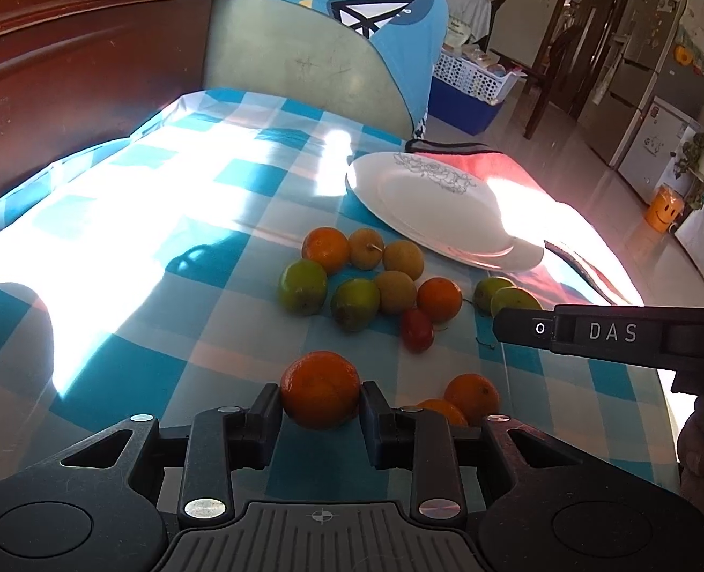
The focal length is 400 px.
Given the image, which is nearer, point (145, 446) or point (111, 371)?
point (145, 446)

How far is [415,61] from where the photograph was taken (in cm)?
46.7

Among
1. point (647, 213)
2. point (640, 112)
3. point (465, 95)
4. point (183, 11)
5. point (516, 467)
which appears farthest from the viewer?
point (640, 112)

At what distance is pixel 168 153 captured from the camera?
0.348 m

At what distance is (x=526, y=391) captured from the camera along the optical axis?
0.803 feet

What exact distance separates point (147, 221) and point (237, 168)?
0.116 m

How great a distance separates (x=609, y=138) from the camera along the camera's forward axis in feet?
8.623

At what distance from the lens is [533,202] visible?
1.427 ft

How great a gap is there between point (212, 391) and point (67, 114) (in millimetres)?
272

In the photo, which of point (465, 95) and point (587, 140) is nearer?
point (465, 95)

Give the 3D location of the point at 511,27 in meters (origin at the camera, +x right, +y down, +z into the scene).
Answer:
(1.894, -2.988, 3.665)

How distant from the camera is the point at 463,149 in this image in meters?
0.505

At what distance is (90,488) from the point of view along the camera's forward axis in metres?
0.055

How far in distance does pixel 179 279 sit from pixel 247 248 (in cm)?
5.5

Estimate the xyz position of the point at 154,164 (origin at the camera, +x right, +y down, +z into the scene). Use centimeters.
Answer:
(-18.0, -11.4, 32.6)

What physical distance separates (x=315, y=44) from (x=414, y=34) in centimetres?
13.3

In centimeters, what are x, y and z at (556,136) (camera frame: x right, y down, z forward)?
(159.6, -115.3, 265.4)

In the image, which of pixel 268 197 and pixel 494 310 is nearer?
pixel 494 310

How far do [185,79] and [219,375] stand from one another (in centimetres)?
43.1

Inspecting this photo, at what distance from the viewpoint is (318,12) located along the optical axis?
0.436 m

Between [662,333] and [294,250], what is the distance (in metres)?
0.234

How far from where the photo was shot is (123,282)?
0.716 feet

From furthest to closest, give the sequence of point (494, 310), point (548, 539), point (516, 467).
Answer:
1. point (494, 310)
2. point (516, 467)
3. point (548, 539)
